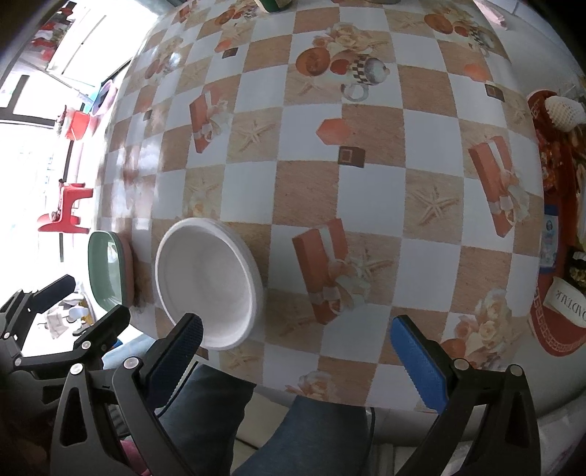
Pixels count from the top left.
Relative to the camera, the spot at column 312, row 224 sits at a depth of 8.4 inches.
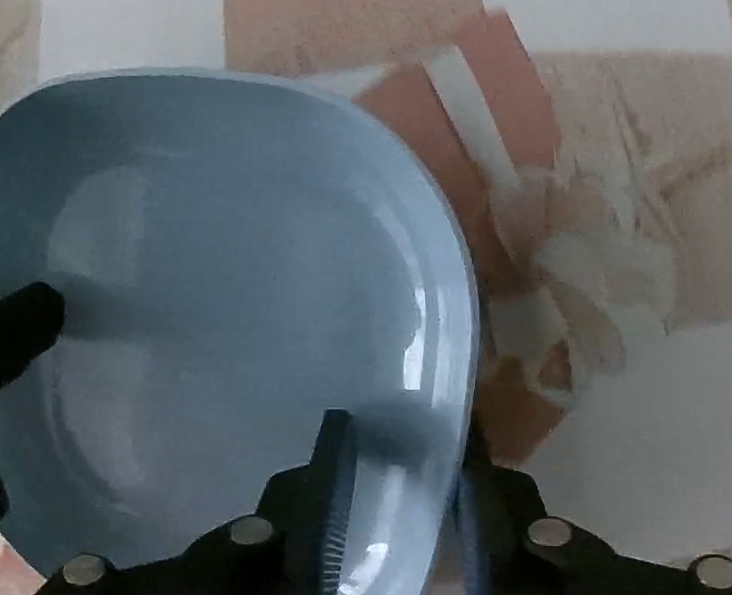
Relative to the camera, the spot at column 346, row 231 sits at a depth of 5.2 inches.
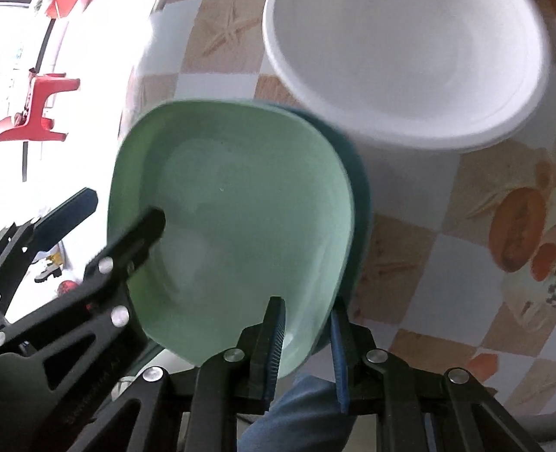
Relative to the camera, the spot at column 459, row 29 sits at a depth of 3.9 inches.
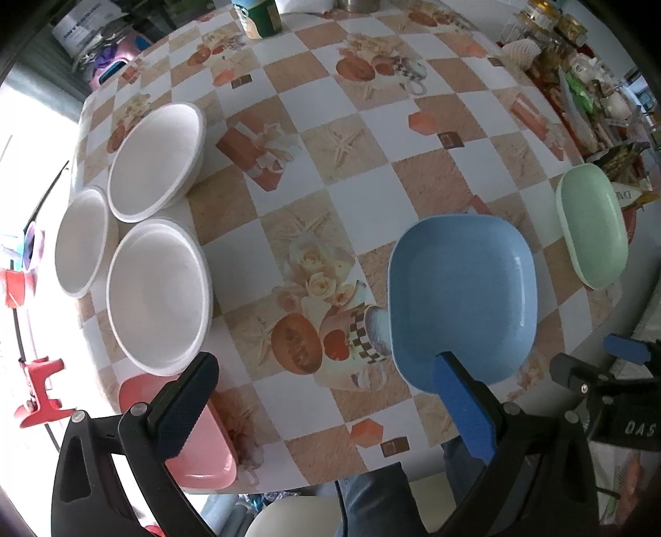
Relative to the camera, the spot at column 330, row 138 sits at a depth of 8.6 inches.
